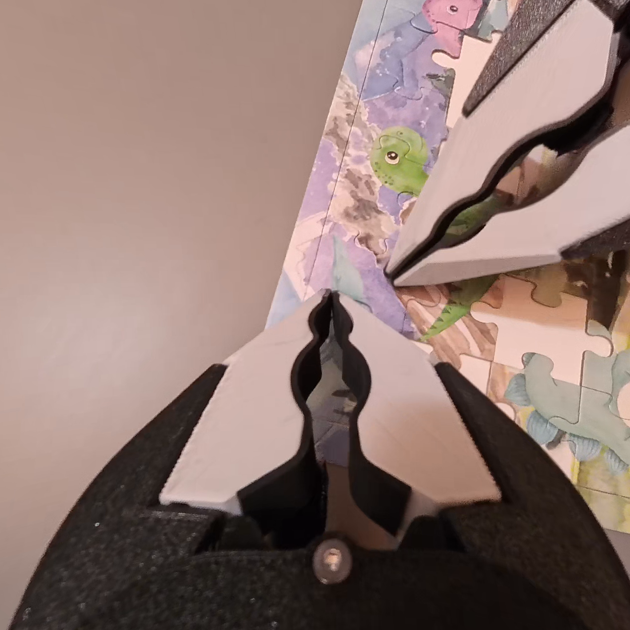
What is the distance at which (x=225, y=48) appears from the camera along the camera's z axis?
190 mm

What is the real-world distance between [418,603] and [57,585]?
52 millimetres

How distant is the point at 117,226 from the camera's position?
164 millimetres

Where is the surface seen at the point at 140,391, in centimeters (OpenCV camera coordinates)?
(-7.0, 3.2, 14.9)

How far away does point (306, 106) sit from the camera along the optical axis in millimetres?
186

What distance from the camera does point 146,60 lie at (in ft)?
0.604

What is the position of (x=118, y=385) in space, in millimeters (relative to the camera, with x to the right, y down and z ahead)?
(-78, 29, 148)

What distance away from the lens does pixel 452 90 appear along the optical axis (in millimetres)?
197

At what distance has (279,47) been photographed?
0.633ft

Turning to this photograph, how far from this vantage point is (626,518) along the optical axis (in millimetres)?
151

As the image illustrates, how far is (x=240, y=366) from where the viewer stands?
95 millimetres

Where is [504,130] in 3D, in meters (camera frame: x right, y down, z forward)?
(0.063, -0.060, 0.116)

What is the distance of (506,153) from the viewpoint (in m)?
0.117
